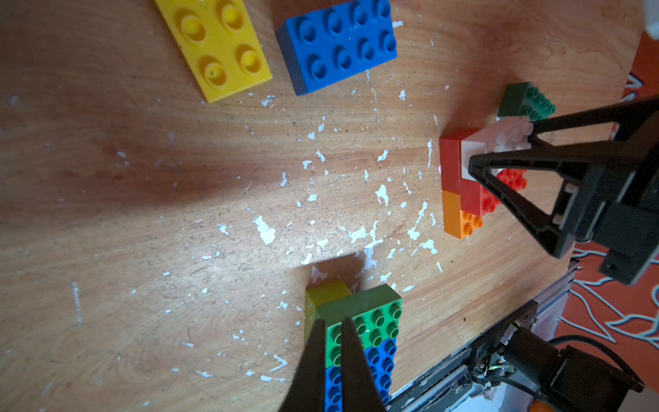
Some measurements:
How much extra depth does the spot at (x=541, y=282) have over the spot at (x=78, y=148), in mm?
~344 millimetres
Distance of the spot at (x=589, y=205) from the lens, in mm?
~139 millimetres
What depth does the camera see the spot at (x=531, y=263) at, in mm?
~390 millimetres
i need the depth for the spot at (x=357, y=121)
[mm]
~162 millimetres
